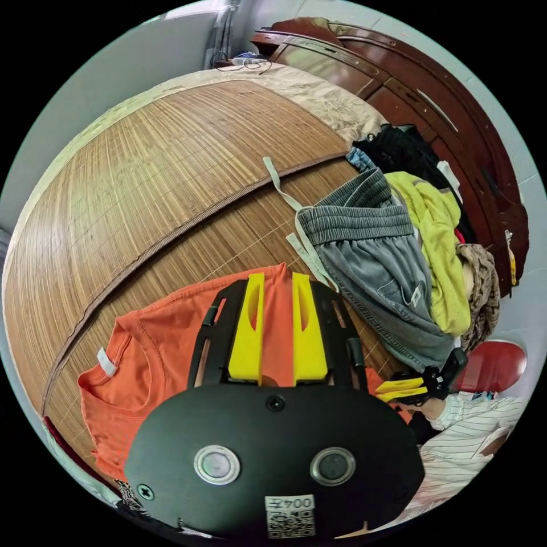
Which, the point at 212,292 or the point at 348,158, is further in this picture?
the point at 348,158

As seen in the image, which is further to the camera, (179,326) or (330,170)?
(330,170)

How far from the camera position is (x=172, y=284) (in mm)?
202

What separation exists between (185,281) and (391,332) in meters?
0.355

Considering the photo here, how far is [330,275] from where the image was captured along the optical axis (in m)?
0.251

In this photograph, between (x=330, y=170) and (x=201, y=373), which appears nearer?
(x=201, y=373)

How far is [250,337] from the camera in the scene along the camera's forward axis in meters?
0.075

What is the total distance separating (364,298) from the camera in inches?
8.93

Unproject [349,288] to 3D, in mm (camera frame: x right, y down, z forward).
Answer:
(112, 14, 233)

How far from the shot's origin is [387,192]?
23.7 centimetres

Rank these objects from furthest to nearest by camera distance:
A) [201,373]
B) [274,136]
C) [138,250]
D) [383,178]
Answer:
[274,136], [383,178], [138,250], [201,373]

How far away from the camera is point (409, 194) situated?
25.2 cm

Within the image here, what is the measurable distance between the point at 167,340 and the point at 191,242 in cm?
14.5

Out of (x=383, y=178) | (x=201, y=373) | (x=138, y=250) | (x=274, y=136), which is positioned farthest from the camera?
(x=274, y=136)

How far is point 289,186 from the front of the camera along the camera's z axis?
0.273 metres

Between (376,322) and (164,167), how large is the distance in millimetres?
483

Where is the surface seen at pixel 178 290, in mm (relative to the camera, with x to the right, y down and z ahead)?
(-137, 16, 199)

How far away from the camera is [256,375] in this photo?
0.060 meters

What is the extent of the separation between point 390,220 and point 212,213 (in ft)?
0.978

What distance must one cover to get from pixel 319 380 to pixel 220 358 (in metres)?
0.045

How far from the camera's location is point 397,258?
0.225 meters

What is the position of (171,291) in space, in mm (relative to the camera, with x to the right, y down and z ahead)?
(-149, 17, 199)

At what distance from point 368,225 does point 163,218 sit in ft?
1.083
